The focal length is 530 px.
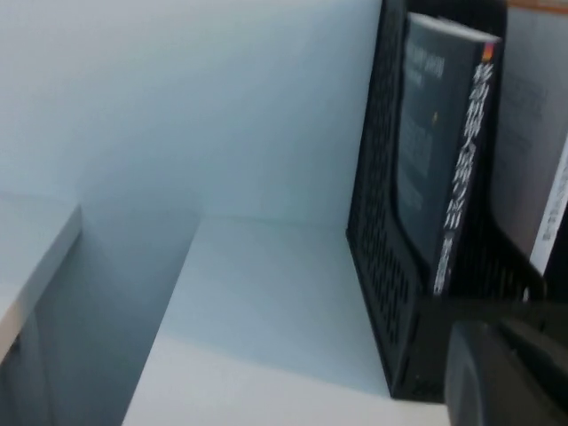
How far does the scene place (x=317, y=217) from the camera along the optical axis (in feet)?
2.08

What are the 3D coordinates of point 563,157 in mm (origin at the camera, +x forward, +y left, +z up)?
(349, -182, 41)

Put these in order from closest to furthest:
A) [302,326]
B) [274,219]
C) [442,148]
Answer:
[442,148], [302,326], [274,219]

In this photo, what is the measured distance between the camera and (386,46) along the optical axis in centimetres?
48.3

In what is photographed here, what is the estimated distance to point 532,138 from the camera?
387 mm

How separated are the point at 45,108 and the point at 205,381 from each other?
1.219 ft

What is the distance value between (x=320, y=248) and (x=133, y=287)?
0.26m

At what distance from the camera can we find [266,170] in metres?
0.61

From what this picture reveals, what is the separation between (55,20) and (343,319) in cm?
41.0

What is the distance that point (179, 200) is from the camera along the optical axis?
24.89 inches

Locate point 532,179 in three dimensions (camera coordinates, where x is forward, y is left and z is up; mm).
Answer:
(383, -179, 29)

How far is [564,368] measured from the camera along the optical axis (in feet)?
0.29

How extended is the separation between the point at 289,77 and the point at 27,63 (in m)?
0.28

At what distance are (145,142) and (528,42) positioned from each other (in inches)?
15.47

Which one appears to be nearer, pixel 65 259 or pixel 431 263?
pixel 431 263

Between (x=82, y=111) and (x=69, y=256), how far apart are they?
190 mm

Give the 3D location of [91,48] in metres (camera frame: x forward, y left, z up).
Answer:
(0.555, 0.194, 0.177)

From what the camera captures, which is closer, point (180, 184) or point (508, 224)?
point (508, 224)

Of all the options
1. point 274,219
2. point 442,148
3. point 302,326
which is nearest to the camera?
point 442,148

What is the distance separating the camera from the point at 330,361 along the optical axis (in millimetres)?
416

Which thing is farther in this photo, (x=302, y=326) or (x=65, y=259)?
(x=65, y=259)

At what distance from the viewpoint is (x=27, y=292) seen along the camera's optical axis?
49.6cm

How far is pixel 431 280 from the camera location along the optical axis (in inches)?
13.81
